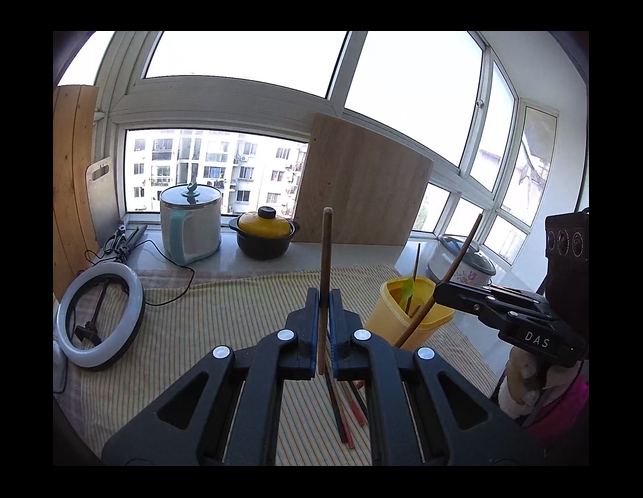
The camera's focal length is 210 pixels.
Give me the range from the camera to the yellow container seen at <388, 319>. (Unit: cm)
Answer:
29.7 cm
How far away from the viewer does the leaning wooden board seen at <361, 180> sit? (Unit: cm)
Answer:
65.7 cm
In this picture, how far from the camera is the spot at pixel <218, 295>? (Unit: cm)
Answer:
37.5 cm
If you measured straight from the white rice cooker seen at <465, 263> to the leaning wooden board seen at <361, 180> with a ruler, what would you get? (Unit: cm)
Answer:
43.9 cm
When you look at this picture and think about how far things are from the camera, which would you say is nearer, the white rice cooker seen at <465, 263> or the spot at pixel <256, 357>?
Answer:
The spot at pixel <256, 357>
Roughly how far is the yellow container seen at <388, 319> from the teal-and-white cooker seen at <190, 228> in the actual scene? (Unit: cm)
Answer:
42.4 cm
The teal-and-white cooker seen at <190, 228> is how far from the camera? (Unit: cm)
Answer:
38.0 cm
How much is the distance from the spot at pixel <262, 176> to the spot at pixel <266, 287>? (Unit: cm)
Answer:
37.5 cm
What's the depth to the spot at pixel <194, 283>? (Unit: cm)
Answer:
37.8 cm
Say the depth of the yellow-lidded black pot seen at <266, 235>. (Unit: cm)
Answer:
49.8 cm
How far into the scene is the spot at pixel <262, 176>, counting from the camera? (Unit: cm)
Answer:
63.3 cm
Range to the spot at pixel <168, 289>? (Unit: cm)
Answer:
32.3 cm
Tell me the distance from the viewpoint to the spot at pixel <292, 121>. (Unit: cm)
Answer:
50.8 cm
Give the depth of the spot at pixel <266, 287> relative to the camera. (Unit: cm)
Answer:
44.2 cm
